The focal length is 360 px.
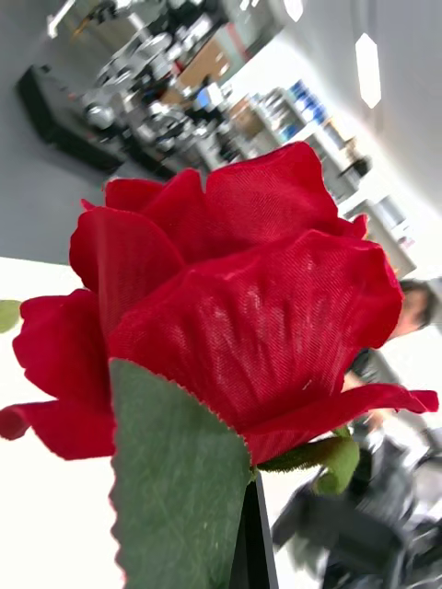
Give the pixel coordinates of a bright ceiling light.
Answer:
(370, 69)

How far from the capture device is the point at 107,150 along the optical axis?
277.5cm

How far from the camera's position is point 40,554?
0.346 m

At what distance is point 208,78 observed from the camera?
373.5 centimetres

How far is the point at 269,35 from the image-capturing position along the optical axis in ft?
20.335

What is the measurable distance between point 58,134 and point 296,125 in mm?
4686

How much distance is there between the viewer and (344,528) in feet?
1.126

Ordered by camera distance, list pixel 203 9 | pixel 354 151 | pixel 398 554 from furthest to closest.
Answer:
pixel 354 151
pixel 203 9
pixel 398 554

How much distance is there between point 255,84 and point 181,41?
4548 mm

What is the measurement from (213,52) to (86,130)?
4.354 metres

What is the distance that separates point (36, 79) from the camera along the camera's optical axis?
2504 millimetres

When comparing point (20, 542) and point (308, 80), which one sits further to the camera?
point (308, 80)

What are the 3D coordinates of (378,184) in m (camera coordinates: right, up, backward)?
(2.496, 1.736, -5.641)

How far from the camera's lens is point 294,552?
69.5 centimetres

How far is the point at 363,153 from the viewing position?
18.696 ft

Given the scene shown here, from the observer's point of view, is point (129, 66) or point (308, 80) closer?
point (129, 66)

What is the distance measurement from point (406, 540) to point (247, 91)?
282.02 inches

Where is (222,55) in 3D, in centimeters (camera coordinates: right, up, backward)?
(5.6, 406.0, -606.1)
